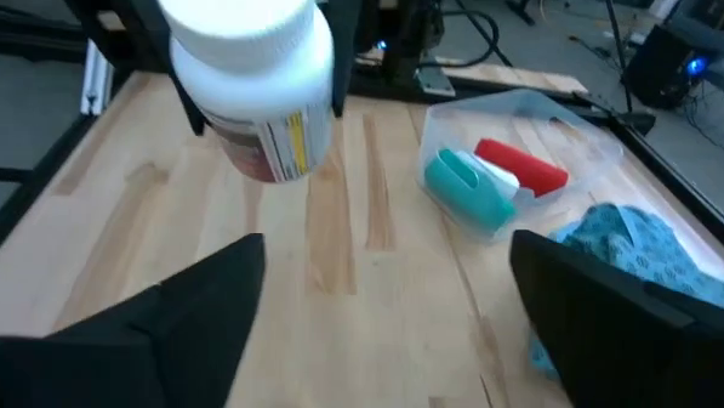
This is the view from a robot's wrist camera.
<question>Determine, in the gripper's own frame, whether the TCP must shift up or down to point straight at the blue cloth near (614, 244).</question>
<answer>In the gripper's frame, the vertical direction toward the blue cloth near (614, 244) is down.</answer>
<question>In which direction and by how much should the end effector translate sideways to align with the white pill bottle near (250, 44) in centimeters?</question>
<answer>Compared with the fingertips, the white pill bottle near (250, 44) sits off to the side by 4.5 centimetres left.</answer>
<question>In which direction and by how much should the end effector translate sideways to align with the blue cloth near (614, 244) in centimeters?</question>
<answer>Compared with the fingertips, the blue cloth near (614, 244) sits off to the side by 17.3 centimetres right.</answer>
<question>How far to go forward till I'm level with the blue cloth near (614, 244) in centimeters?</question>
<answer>Ignoring sideways offset, the blue cloth near (614, 244) is ahead of the fingertips along the gripper's pointing direction by 15.5 centimetres.</answer>
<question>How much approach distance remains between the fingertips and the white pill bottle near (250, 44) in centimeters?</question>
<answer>In the gripper's forward direction, the gap from the tips to the white pill bottle near (250, 44) measures 3.3 centimetres.</answer>
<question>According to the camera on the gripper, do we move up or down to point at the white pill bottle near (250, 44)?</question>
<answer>Judging by the wrist camera, the tool tip reaches alignment with the white pill bottle near (250, 44) by moving up.</answer>
